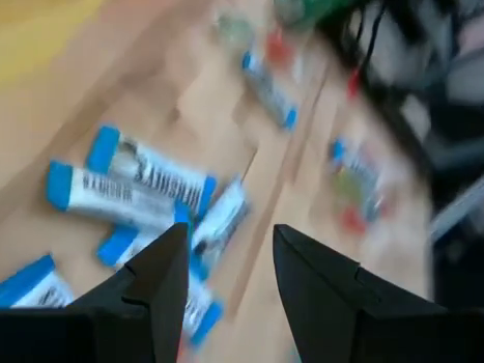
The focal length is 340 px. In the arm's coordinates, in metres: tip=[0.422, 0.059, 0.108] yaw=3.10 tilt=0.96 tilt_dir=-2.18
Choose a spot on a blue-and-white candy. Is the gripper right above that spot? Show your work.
Blue-and-white candy: at (131, 182)
Going straight down, the gripper lands at: (100, 275)
Gap right in the image: about 0.009 m
Gap up in the image: about 0.057 m
Image right, in the arm's axes = (cos(yaw), sin(yaw)) = (cos(3.10), sin(3.10)) = (-0.999, 0.042)
Image up, in the arm's axes = (-sin(yaw), cos(yaw)) = (-0.042, -0.999)
Move = gap right * image right + gap up * image up = 0.009 * (-0.999, 0.042) + 0.057 * (-0.042, -0.999) = (-0.011, -0.057) m
Target = tip + move = (0.422, 0.059) + (-0.011, -0.057) = (0.411, 0.002) m
Length of the move = sqrt((-0.011)^2 + (-0.057)^2) = 0.058 m
Lined up (within 0.02 m)? 0.058 >= 0.02, so no
